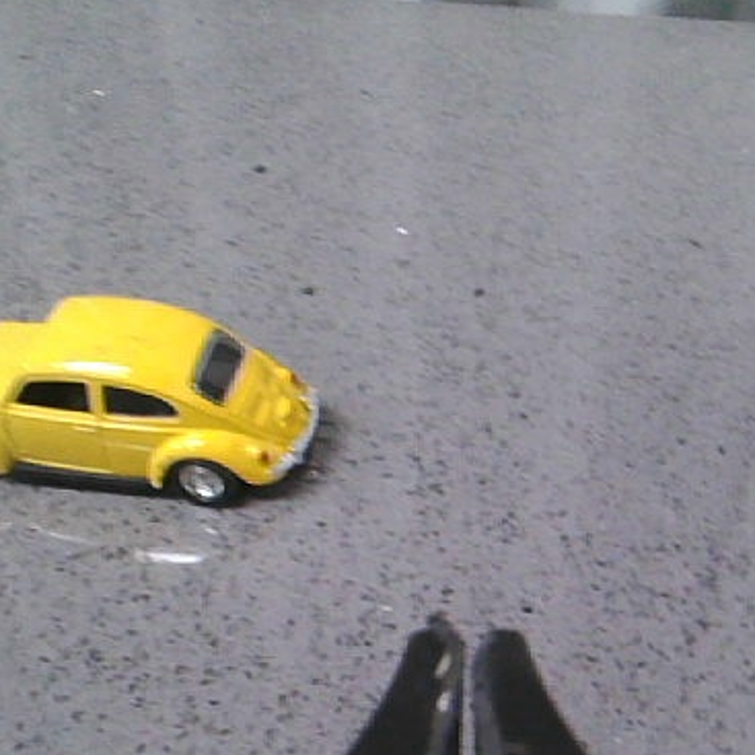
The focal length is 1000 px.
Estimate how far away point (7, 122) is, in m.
0.442
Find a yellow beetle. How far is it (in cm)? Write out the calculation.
Position in the image: (132, 387)
Edges: (102, 474), (124, 296)
Size in pixels = sqrt((124 - 102)**2 + (474 - 296)**2) = 179 px
Physical size ~ 4.8 cm
Distance from the camera = focal length * physical size / size in pixels = 1000 * 4.8 / 179 = 26.8 cm
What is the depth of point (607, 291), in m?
0.360
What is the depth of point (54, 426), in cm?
26.1
